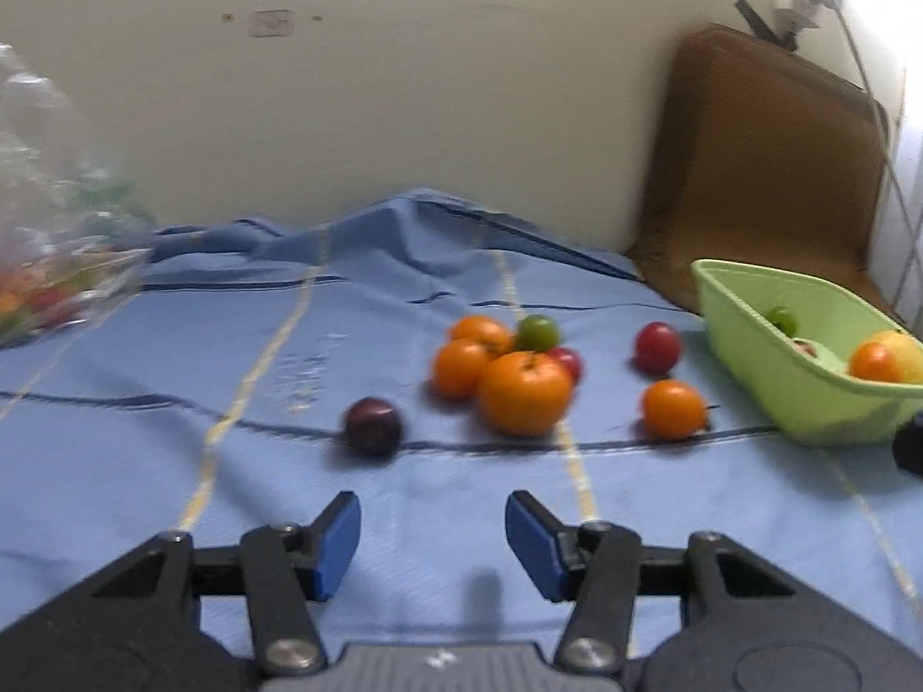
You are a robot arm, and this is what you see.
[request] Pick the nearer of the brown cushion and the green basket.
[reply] green basket
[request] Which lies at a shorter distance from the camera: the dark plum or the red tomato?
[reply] dark plum
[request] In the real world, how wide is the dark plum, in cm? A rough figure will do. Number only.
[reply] 3
